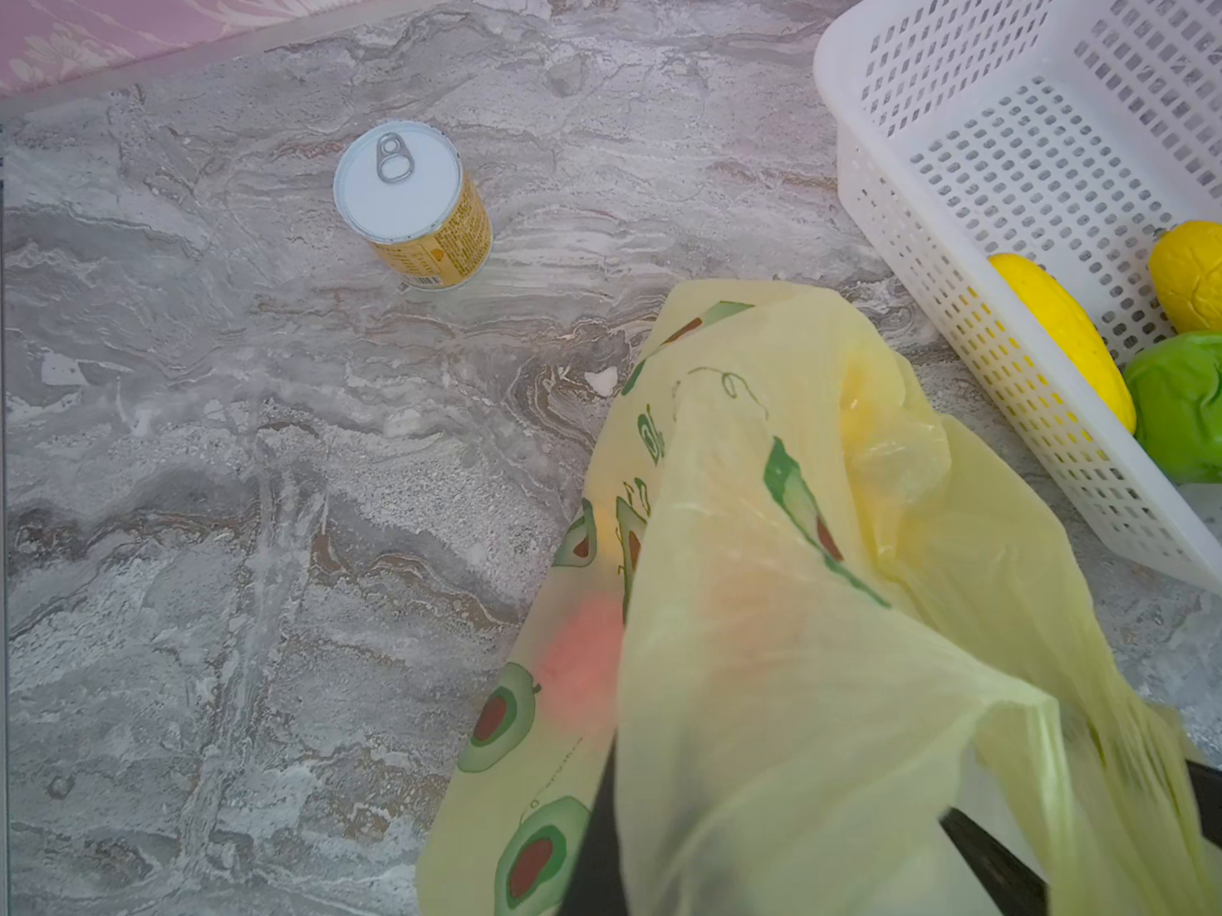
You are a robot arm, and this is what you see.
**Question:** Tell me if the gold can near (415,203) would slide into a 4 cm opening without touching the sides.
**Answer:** No

